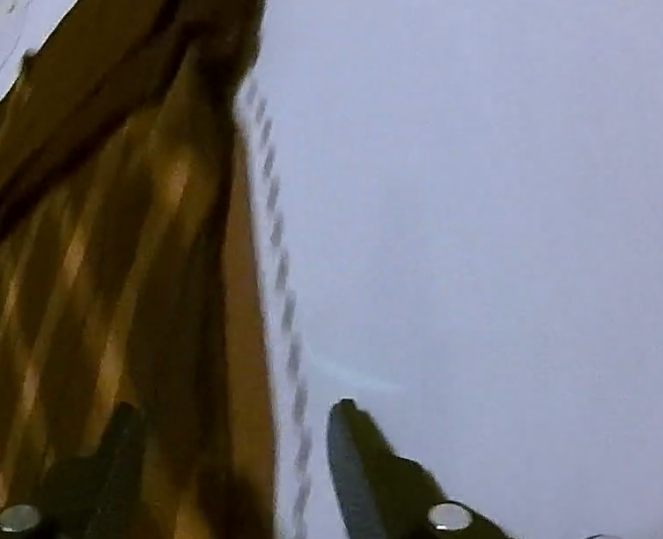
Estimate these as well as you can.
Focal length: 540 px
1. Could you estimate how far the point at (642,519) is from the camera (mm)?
Around 76 mm.
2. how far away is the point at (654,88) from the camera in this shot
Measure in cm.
9.2 cm from the camera.
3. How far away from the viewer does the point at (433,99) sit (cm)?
It's about 12.8 cm away.
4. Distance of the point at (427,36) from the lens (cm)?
13.4 cm from the camera.
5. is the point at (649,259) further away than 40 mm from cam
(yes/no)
yes
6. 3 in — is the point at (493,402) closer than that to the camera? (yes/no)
no
